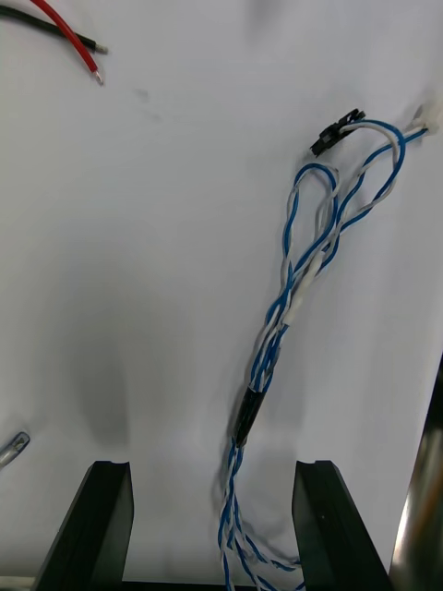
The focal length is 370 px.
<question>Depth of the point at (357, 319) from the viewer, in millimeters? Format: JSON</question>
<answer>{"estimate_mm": 110}</answer>
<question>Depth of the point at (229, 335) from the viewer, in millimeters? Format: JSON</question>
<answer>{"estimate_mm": 109}</answer>
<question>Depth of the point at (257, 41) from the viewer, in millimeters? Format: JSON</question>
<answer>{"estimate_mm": 91}</answer>
